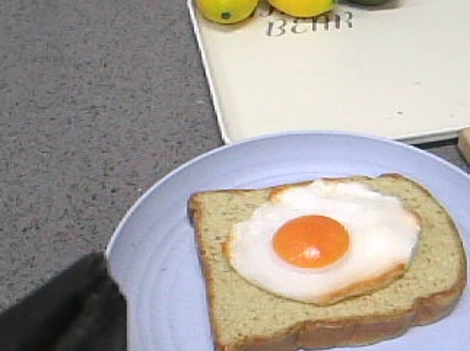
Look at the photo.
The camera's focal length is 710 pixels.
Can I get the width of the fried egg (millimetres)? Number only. 101
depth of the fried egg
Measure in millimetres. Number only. 371
